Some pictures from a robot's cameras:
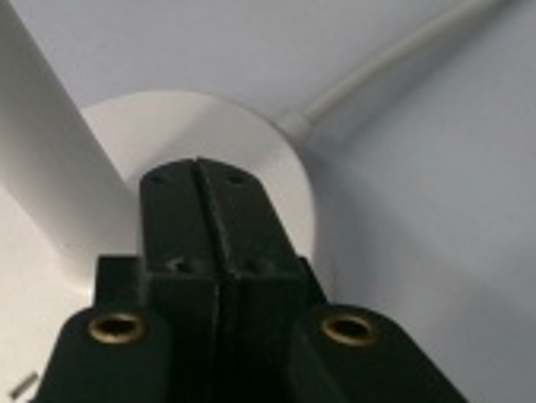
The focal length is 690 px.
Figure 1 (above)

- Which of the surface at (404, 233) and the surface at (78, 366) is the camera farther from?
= surface at (404, 233)
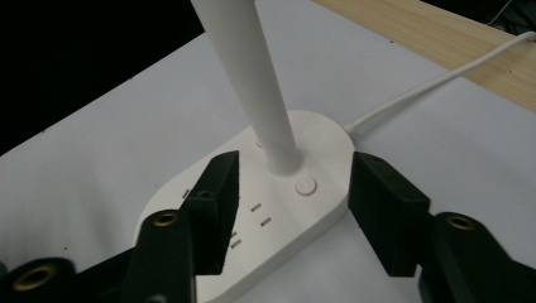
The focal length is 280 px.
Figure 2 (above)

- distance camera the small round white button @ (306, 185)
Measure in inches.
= 7.4
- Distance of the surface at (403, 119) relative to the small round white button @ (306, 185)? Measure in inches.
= 4.5
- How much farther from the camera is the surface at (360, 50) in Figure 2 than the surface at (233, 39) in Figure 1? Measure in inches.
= 1.8
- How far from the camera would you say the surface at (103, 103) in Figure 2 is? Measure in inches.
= 14.0
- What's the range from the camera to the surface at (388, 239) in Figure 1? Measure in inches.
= 7.5
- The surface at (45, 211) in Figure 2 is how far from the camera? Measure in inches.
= 11.0
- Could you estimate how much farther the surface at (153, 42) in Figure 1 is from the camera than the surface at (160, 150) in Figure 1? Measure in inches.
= 2.9
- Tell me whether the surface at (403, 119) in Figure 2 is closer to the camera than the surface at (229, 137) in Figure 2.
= yes
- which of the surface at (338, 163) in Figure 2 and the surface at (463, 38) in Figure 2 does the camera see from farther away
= surface at (463, 38) in Figure 2
